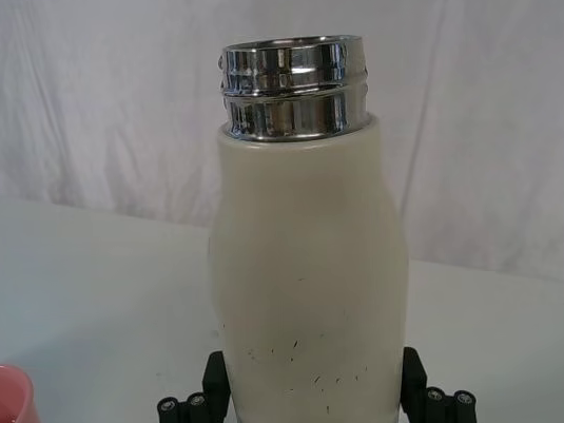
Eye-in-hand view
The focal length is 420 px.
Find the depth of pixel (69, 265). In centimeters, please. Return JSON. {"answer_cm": 45.7}
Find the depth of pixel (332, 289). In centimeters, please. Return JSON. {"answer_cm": 11.8}
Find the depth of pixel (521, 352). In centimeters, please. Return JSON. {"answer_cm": 29.8}
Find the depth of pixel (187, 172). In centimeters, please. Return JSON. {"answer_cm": 57.1}
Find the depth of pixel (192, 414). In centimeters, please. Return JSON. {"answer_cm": 14.4}
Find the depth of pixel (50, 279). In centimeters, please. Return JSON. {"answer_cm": 43.4}
